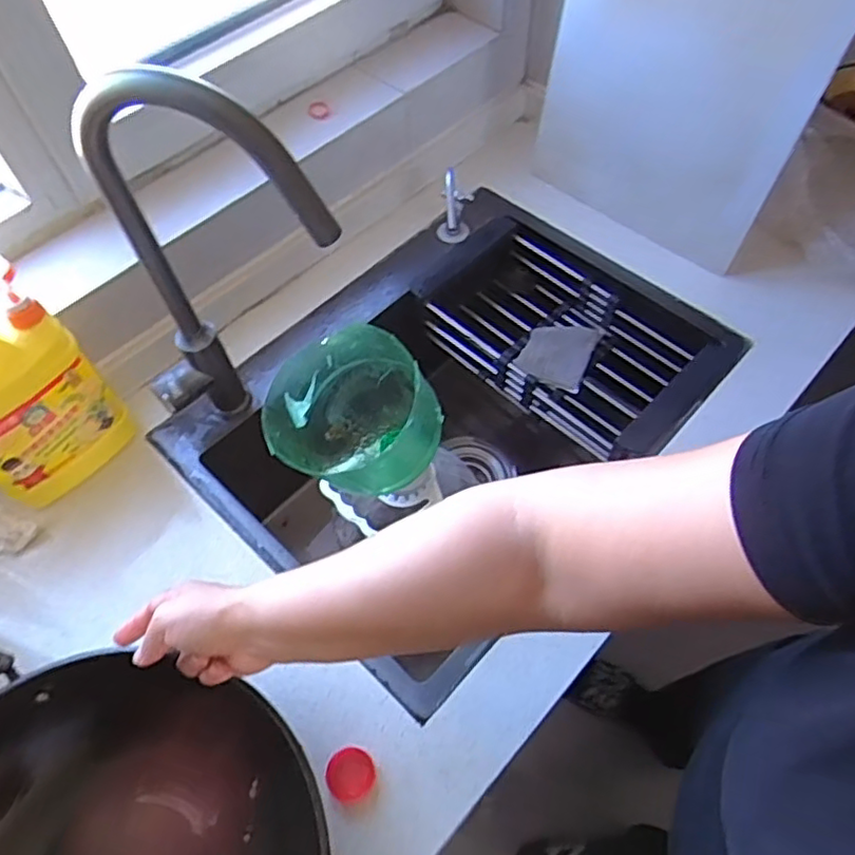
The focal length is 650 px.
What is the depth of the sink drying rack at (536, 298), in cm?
85.6
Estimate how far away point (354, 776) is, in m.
0.547
